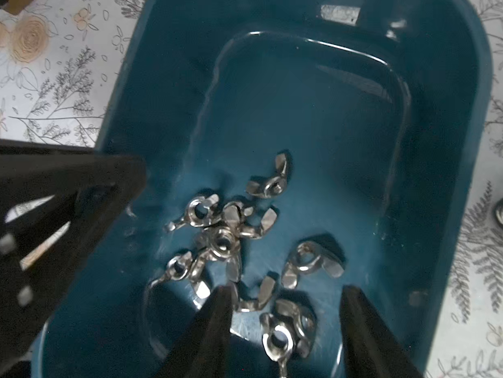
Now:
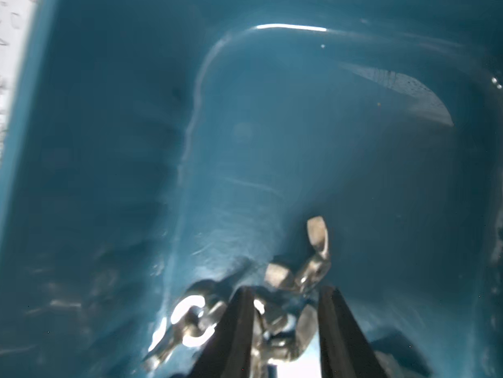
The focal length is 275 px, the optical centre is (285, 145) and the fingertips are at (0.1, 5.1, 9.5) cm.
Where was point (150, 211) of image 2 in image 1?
[178, 139]
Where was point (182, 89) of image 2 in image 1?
[207, 66]
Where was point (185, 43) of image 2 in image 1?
[211, 37]
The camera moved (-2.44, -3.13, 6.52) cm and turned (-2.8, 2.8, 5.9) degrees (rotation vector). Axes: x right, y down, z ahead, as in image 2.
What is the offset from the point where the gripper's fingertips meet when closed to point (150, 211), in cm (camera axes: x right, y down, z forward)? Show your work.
Match in image 1: (178, 139)
Lens distortion: small
Without the rotation = (178, 139) rotated by (2.8, -2.8, -5.9) degrees = (161, 137)
Disparity in y = 137 − 211 = -74 px
Pixels from centre = 137 − 145 = -8 px
Depth = (focal length × move down − pixels from centre × move ahead) ÷ disparity = (275 × (-3.13) − (-8) × 6.52) ÷ (-74) = (-860.75 − (-52.16)) ÷ (-74) = -808.59 ÷ (-74) = 10.9 cm
Right of the camera ≈ -5.4 cm
Down from the camera ≈ 2.4 cm
Offset = (right, down, depth) − fingertips = (-5.4, 2.4, 10.9) − (0.1, 5.1, 9.5) = (-5.5, -2.7, 1.4) cm
Would the fingertips close on that exact spot? no
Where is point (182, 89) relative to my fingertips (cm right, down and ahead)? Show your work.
Match in image 1: (207, 66)
Lens distortion: small, but non-square pixels can throw off triangulation
Depth ≈ 11.9 cm
Right of the camera = (x − centre x) × depth ÷ focal length = (182 − 285) × 11.9 ÷ 275 = -4.5 cm
Down from the camera = (y − centre y) × depth ÷ focal length = (89 − 145) × 11.9 ÷ 275 = -2.4 cm
Offset = (right, down, depth) − fingertips = (-4.5, -2.4, 11.9) − (0.1, 5.1, 9.5) = (-4.6, -7.5, 2.4) cm
Would the fingertips close on that exact spot? no
